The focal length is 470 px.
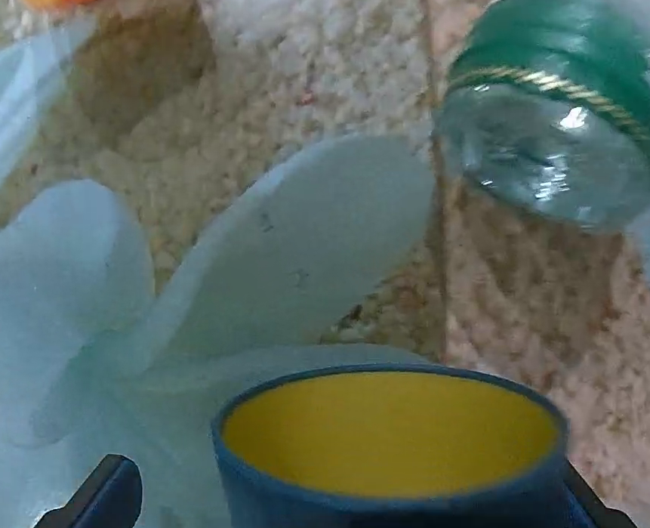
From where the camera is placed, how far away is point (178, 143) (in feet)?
0.447

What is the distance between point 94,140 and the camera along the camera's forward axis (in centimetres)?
13.4

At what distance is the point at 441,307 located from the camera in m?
0.140

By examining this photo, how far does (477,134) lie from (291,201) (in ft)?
0.187

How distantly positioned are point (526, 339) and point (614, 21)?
102mm

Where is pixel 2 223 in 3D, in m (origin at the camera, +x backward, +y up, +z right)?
(-0.130, 0.017, -0.109)

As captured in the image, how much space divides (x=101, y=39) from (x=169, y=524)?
167 mm

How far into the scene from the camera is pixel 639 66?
81mm

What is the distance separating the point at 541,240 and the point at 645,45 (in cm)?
7.7

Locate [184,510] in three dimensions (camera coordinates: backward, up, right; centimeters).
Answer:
(-12.9, -7.7, -4.6)

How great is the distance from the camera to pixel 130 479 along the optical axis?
0.317 ft

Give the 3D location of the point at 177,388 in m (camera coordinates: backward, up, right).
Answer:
(-0.132, -0.037, -0.045)

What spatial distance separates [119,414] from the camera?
12.9 cm

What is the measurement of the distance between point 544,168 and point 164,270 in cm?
11.2

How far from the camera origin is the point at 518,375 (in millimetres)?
141

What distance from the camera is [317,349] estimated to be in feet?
0.445

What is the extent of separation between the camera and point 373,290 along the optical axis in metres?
0.138

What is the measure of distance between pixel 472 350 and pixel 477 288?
0.020 metres
